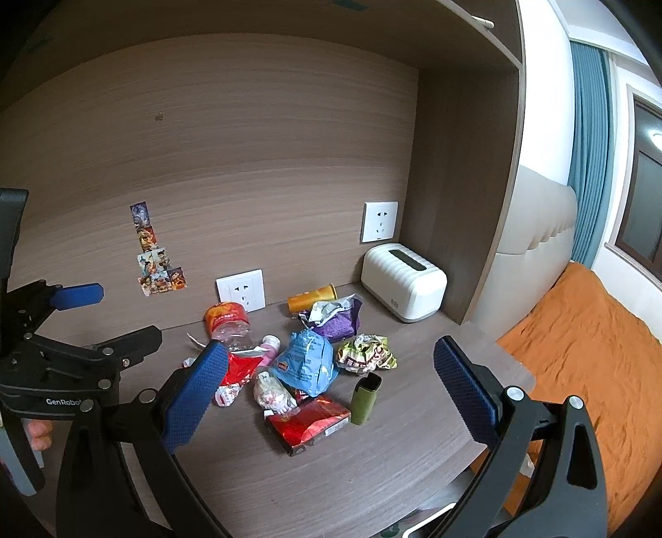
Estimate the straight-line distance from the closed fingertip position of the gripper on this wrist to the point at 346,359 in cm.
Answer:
22.5

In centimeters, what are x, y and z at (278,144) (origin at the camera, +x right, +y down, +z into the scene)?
(-7.8, -19.7, 35.0)

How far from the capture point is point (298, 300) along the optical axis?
0.452 m

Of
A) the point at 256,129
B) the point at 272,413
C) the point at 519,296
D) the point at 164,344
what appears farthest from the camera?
the point at 519,296

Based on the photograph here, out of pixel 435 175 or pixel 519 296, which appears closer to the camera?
pixel 435 175

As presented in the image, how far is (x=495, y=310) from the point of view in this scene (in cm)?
63.3

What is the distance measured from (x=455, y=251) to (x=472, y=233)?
54 millimetres

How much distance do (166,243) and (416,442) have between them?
46.0 centimetres

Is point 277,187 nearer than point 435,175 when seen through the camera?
Yes

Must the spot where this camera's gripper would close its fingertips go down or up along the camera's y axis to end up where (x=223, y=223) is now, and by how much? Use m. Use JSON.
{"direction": "up", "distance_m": 0.114}

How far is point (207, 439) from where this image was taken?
244 millimetres

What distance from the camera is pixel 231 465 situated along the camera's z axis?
0.221 m

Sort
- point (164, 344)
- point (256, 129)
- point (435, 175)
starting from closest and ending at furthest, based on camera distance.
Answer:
point (256, 129)
point (164, 344)
point (435, 175)

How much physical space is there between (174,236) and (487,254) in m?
0.517

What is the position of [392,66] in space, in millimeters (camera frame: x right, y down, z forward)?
(118, -390, 352)

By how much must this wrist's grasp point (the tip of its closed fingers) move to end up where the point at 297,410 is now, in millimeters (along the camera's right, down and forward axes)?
(-39, 130, 142)

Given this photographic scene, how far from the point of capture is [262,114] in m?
0.314

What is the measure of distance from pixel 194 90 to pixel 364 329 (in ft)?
1.576

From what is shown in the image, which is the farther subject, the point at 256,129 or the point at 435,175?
the point at 435,175

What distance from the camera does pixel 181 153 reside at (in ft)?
0.939

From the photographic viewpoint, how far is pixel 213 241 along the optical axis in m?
0.378

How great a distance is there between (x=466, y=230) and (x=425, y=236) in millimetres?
105

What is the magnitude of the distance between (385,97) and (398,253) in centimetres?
31.5

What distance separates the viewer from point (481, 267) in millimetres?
396

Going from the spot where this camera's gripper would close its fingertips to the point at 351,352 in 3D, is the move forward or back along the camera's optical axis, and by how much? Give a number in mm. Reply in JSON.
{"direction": "forward", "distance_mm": 207}

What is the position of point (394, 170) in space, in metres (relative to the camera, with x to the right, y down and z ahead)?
(0.131, -0.207, 0.475)

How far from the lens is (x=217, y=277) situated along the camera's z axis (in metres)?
0.411
